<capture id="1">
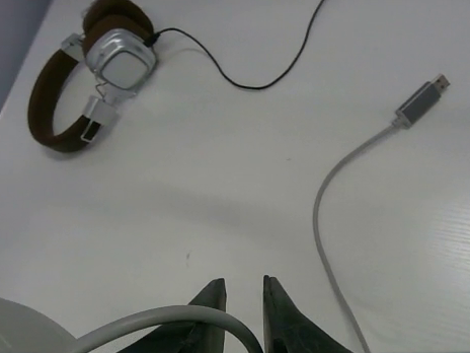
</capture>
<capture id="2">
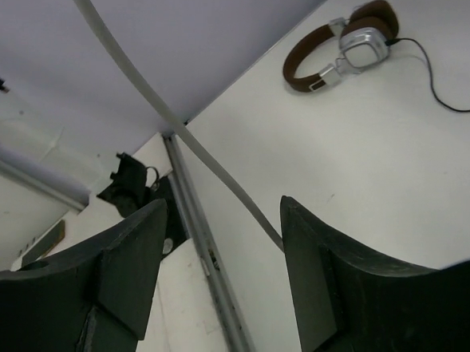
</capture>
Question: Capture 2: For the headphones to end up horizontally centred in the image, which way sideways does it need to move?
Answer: left

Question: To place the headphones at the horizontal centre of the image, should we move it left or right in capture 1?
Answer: right

